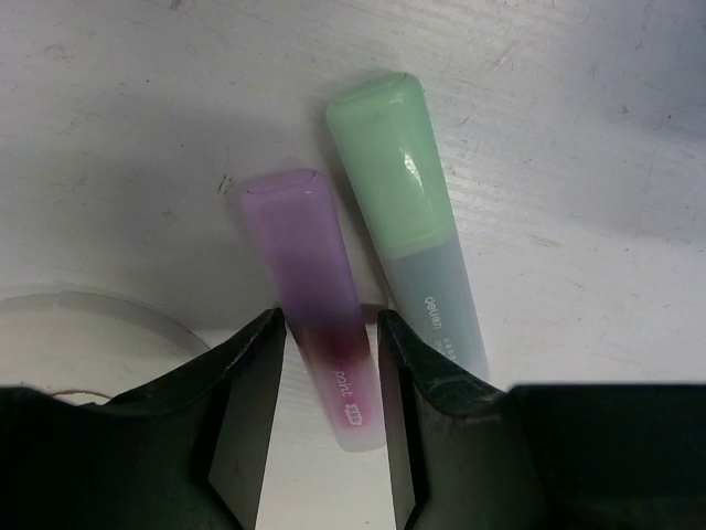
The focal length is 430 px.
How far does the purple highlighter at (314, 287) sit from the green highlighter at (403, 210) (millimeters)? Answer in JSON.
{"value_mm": 34}

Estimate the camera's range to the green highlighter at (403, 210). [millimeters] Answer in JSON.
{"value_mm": 115}

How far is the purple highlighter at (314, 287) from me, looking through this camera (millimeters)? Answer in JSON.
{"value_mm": 127}

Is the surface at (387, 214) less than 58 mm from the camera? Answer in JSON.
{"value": false}

